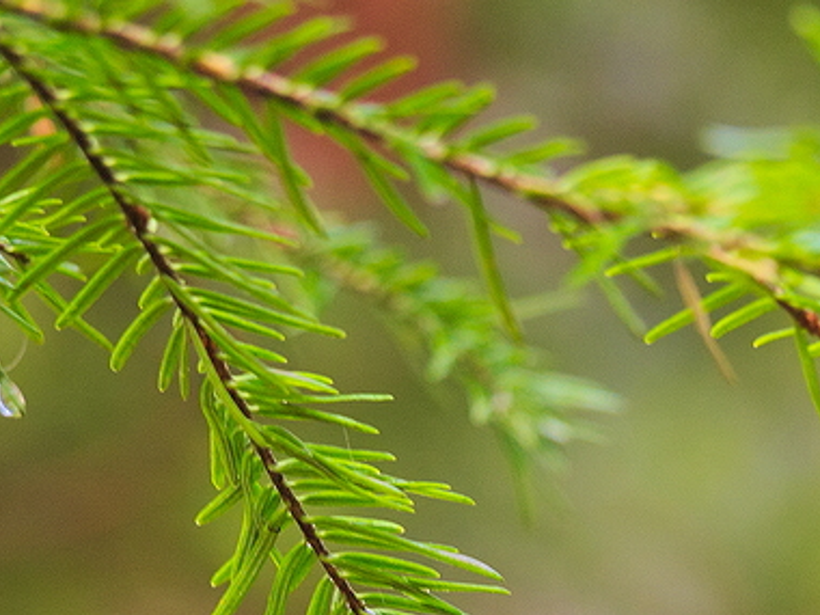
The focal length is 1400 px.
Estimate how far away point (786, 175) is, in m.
0.103
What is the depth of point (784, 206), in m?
0.102
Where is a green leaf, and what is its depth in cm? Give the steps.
Pixel: (490, 262)
Edges: (469, 180), (514, 339)
Apparent size = sqrt((514 - 469)^2 + (339 - 180)^2) = 165 px
Actual size ≈ 1.4 cm
Distance = focal length * actual size / apparent size = 1400 * 1.4 / 165 = 11.9 cm
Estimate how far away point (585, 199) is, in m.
0.118
